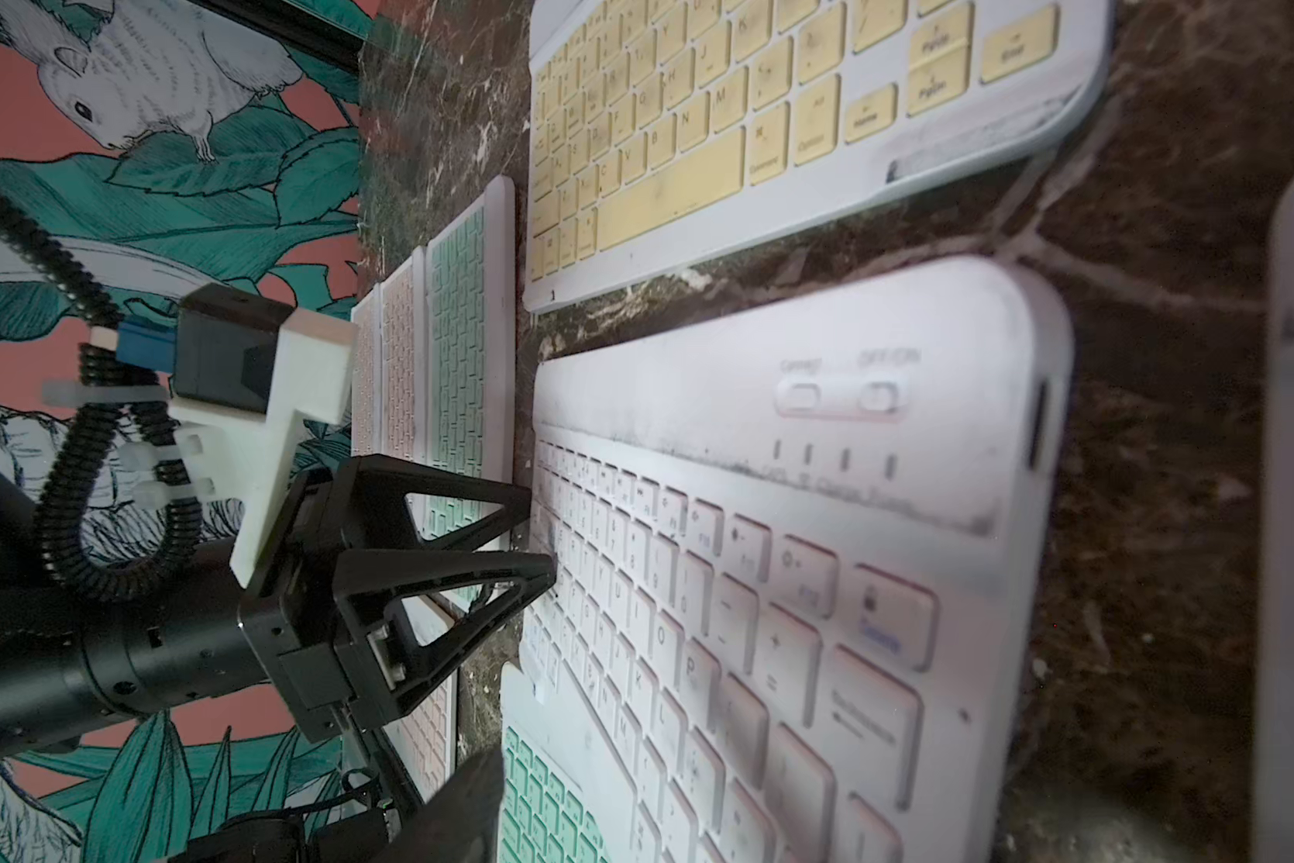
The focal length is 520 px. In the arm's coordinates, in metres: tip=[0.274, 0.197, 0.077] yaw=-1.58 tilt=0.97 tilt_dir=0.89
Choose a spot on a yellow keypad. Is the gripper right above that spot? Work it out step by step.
Yellow keypad: pixel (1020, 43)
Going straight down, the gripper lands at: (766, 740)
Offset right in the picture ≈ 0.043 m
Offset up in the picture ≈ 0.135 m
Picture right, in the arm's axes = (cos(yaw), sin(yaw)) = (cos(-1.58), sin(-1.58)) = (-0.009, -1.000)
Picture up, in the arm's axes = (-sin(yaw), cos(yaw)) = (1.000, -0.009)
Move = offset right × picture right + offset up × picture up = 0.043 × (-0.009, -1.000) + 0.135 × (1.000, -0.009) = (0.135, -0.044) m
Target = tip + move = (0.274, 0.197) + (0.135, -0.044) = (0.409, 0.153) m
Distance to move = √(0.135² + (-0.044)²) = 0.142 m
Lined up (within 0.02 m)? 0.142 ≥ 0.02, so no
